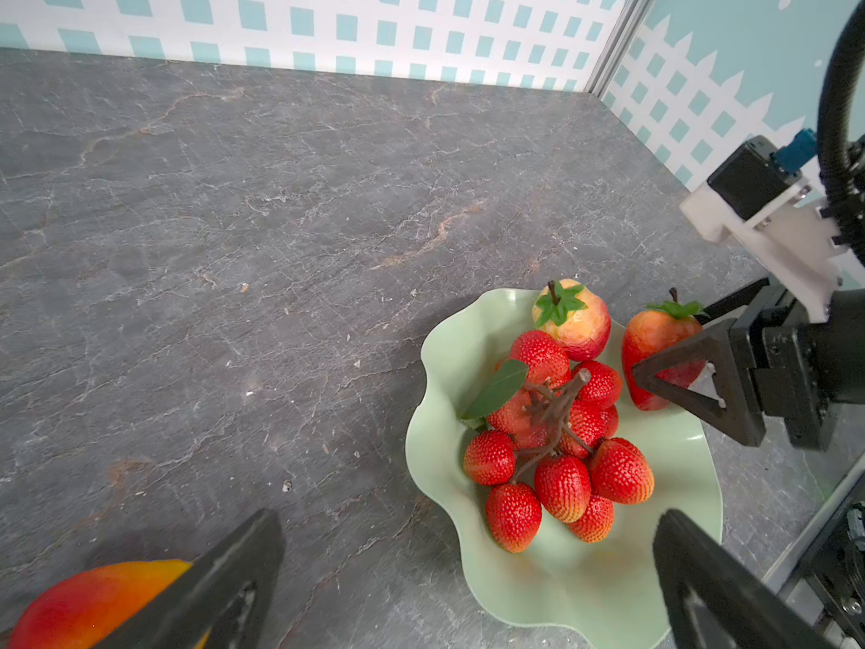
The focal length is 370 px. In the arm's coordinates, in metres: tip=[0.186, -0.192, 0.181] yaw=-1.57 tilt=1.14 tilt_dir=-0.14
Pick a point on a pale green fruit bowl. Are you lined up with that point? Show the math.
Pale green fruit bowl: pixel (576, 585)
Where the gripper would land if lowered vertically: (377, 591)
Error right in the image ≈ 0.119 m
Error up in the image ≈ 0.003 m
Image right, in the arm's axes = (cos(yaw), sin(yaw)) = (cos(-1.57), sin(-1.57)) = (0.001, -1.000)
Image up, in the arm's axes = (-sin(yaw), cos(yaw)) = (1.000, 0.001)
Move = error right × image right + error up × image up = 0.119 × (0.001, -1.000) + 0.003 × (1.000, 0.001) = (0.003, -0.119) m
New position = tip + move = (0.186, -0.192) + (0.003, -0.119) = (0.189, -0.311) m
Length of the move = √(0.003² + (-0.119)²) = 0.119 m
Lined up (within 0.02 m)? 0.119 ≥ 0.02, so no
